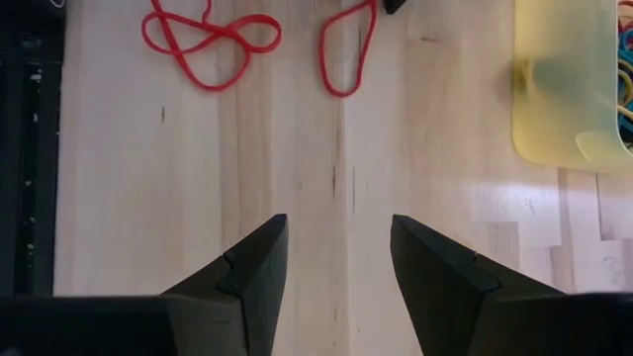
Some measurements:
From the camera, how far is pixel column 104, row 113?
Answer:
Somewhere near 5.9 in.
distance from camera to pixel column 541, row 155?
Answer:
I'd say 9.0 in.
How far would I have to move to get from pixel column 541, row 155 to pixel column 410, row 241 in a straight line?
Answer:
~7.6 in
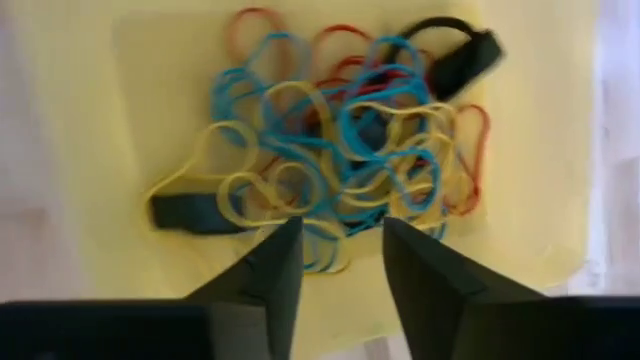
From the camera, how far is pixel column 247, row 133?
Answer:
Somewhere near 7.6 in.
distance from camera to pixel column 314, row 201?
Answer:
I'd say 8.1 in.
How far would I have to move to get from pixel column 374, row 174 to pixel column 27, row 236 in a straight line?
Answer:
~7.8 in
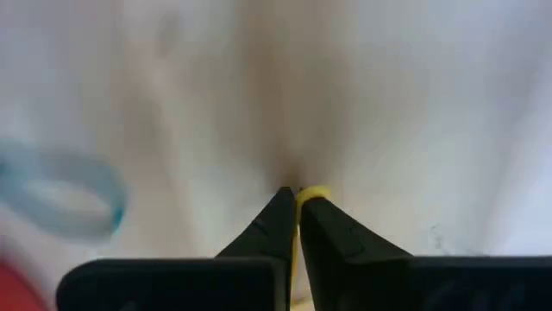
From the camera, how far is pixel column 412, row 98?
Answer:
Somewhere near 3.6 in.
distance from camera to pixel column 537, row 110?
Answer:
I'd say 3.7 in.
How far would I have to move to get from pixel column 134, row 122 to pixel column 103, row 108 in a straight line?
Answer:
~0.4 in
